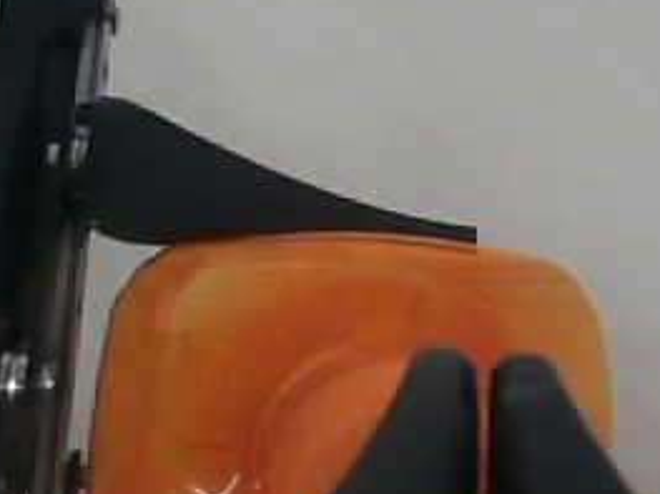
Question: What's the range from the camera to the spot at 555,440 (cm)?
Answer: around 9.9 cm

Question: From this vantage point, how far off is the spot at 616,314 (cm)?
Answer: around 40.9 cm

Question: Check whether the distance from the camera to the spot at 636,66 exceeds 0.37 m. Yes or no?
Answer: yes

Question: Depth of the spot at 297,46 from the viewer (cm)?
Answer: around 50.2 cm

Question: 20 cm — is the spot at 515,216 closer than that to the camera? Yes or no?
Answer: no

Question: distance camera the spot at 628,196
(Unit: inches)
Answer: around 16.9 in

